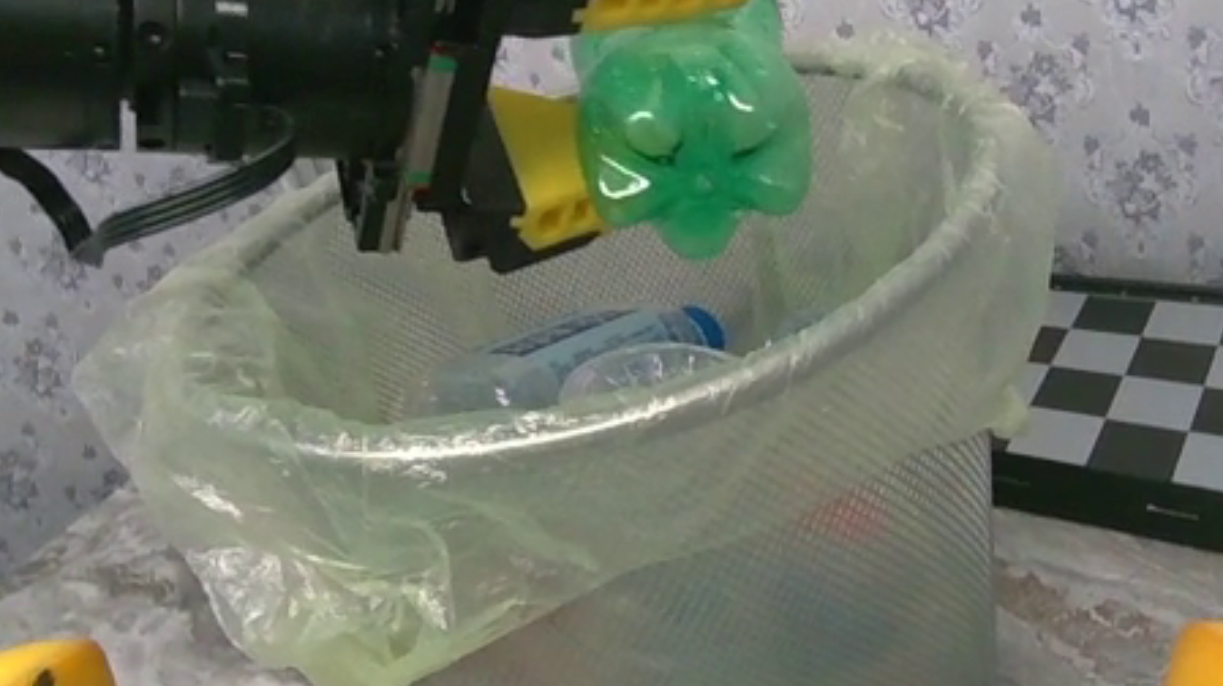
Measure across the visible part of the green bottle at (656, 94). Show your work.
Actual span ~ 5.5 cm
Endpoints: (579, 118), (782, 57)
Span in the image = sqrt((782 - 579)**2 + (118 - 57)**2) = 212 px
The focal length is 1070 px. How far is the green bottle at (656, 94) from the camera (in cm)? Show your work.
Distance = focal length * actual span / span in the image = 1070 * 5.5 / 212 = 27.8 cm
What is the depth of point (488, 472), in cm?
23.6
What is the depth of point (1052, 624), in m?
0.50
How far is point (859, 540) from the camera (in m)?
0.28
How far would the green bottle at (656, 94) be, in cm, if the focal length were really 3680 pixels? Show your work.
Distance = focal length * actual span / span in the image = 3680 * 5.5 / 212 = 95.5 cm
